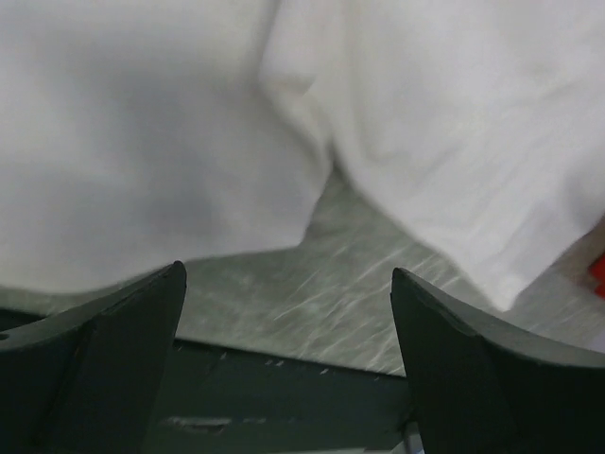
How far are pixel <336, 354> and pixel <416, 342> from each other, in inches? The distance is about 8.6 inches.
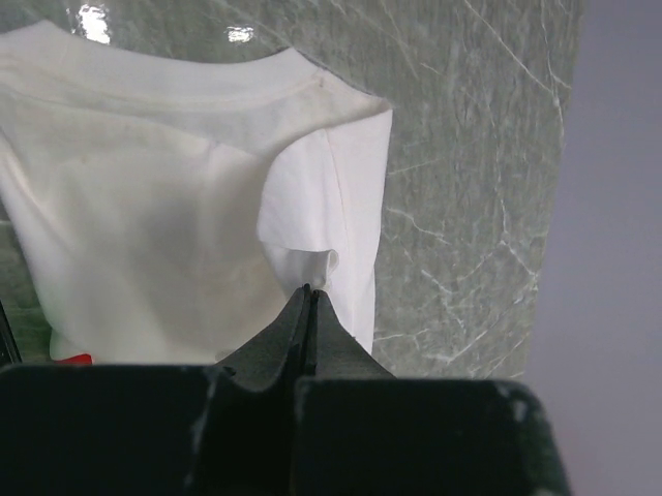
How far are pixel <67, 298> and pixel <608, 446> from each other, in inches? The distance is about 32.7 inches.
